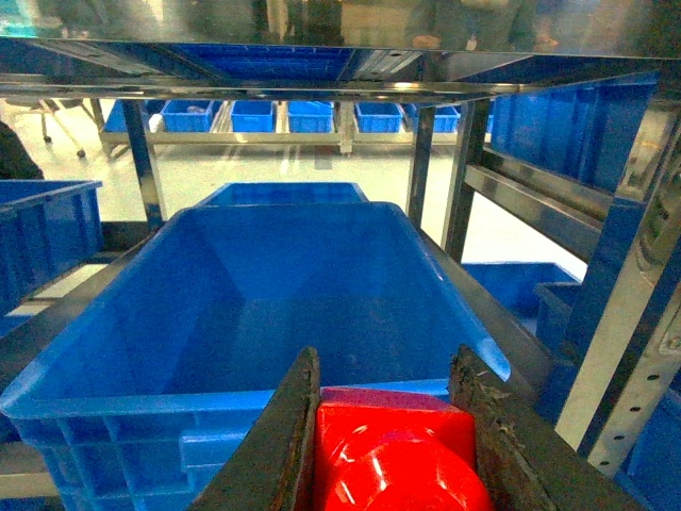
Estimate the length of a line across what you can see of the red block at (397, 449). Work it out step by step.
Physical size ≈ 3.0 cm
Edges: (315, 449), (474, 449)
Size in pixels = 474 − 315 = 159 px
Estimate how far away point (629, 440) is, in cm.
51.4
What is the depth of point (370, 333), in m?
0.624
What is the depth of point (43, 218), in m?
0.851
